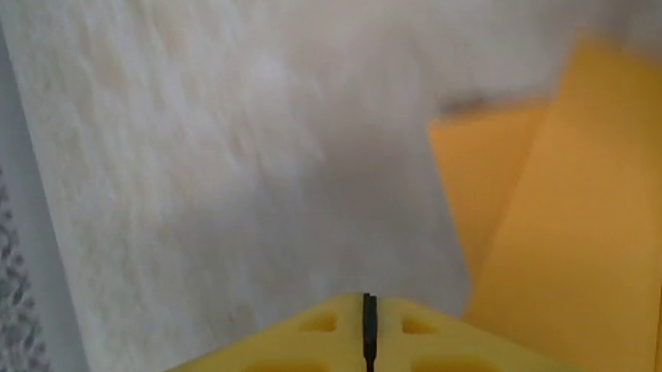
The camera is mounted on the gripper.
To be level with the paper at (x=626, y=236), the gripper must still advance 3 centimeters.
